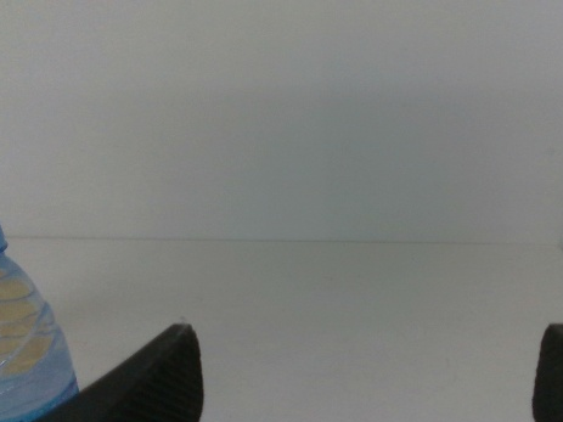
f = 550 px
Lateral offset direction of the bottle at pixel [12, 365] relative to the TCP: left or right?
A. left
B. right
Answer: A. left
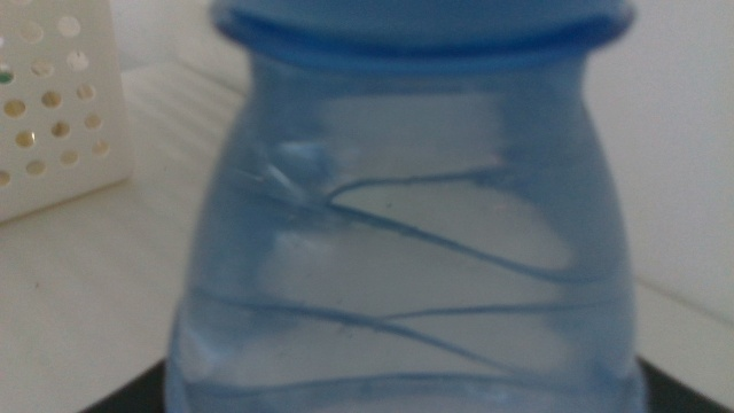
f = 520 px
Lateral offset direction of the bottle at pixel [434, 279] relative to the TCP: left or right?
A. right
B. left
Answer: A. right
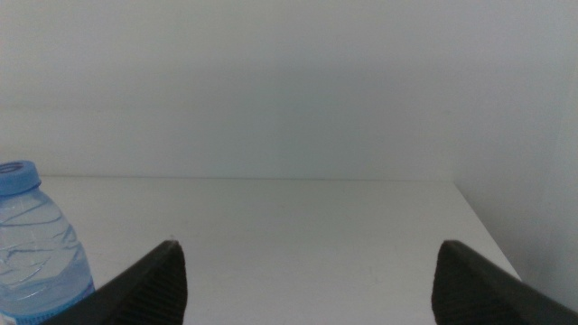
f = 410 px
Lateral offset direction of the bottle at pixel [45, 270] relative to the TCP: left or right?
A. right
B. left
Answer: B. left
